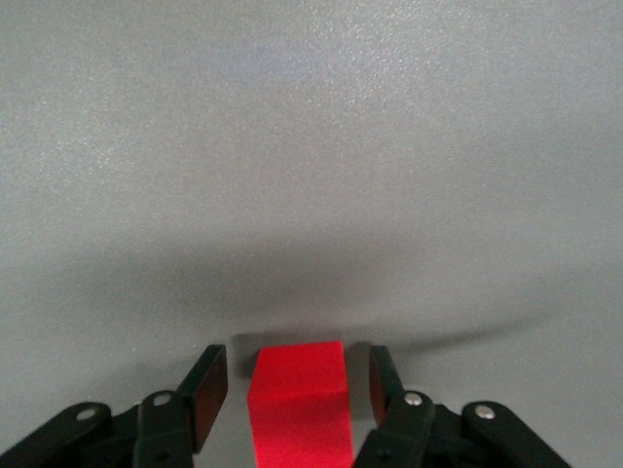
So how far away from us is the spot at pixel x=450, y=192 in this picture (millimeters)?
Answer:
150
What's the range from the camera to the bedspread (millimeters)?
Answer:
not in view
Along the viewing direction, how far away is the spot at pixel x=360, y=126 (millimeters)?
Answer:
144
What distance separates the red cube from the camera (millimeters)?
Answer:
127
